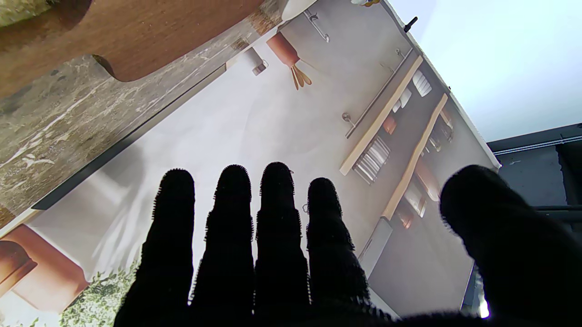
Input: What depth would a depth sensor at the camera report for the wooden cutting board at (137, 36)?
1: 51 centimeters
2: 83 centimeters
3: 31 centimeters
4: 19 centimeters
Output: 4
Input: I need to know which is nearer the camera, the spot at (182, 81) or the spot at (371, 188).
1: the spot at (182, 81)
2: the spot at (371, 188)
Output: 1
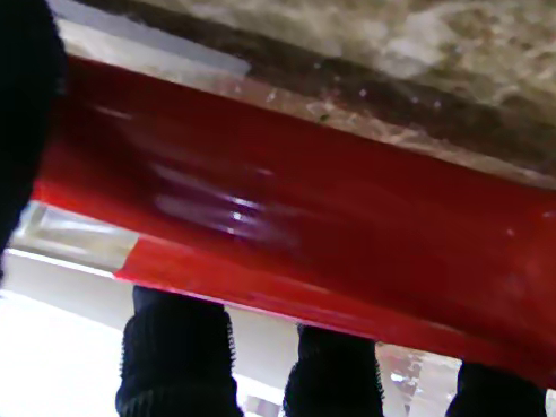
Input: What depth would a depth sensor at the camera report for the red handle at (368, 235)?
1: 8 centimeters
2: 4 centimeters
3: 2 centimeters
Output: 1
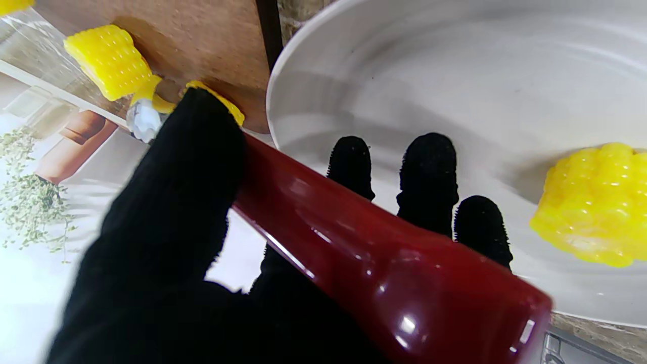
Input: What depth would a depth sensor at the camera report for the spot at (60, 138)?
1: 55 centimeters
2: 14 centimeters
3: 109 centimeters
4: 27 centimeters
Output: 1
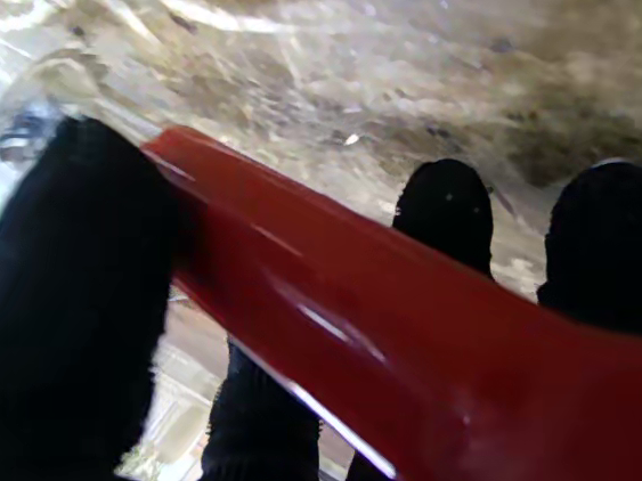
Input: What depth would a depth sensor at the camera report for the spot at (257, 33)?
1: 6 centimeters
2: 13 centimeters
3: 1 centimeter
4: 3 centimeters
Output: 2
